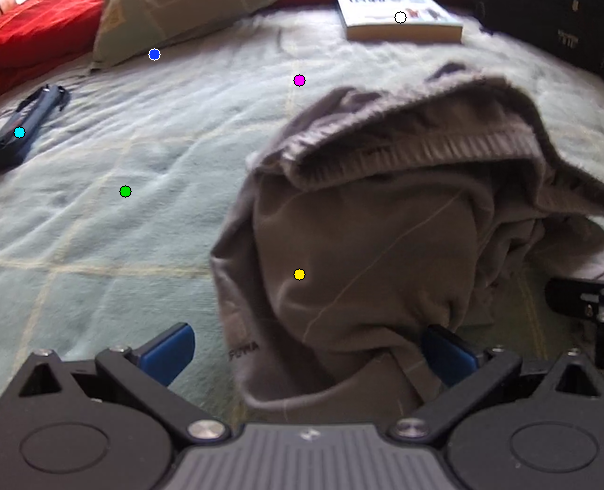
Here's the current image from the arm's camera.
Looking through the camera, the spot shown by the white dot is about 0.446 m away.
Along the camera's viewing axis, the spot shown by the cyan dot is 0.326 m out.
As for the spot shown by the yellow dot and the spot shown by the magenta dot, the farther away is the spot shown by the magenta dot.
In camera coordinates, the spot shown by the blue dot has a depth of 0.503 m.
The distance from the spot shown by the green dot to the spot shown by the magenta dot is 0.217 m.
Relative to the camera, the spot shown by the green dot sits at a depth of 0.260 m.
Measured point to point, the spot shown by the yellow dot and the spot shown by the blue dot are 0.557 m apart.
